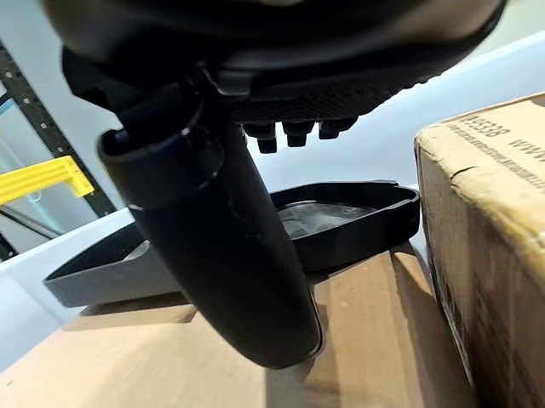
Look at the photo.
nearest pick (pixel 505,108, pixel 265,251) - Pixel 265,251
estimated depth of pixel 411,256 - 14cm
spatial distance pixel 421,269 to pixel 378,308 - 3cm
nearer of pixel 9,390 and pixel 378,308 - Pixel 378,308
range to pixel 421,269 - 12cm
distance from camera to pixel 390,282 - 12cm
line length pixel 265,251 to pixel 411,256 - 10cm
